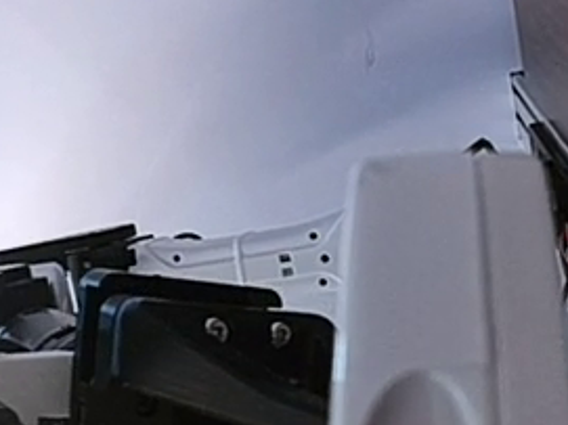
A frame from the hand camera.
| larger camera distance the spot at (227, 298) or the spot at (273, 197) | The spot at (273, 197). |
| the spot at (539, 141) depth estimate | 0.548 m. |
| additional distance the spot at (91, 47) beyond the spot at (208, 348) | 0.563 m. |
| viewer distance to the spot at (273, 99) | 0.715 m. |
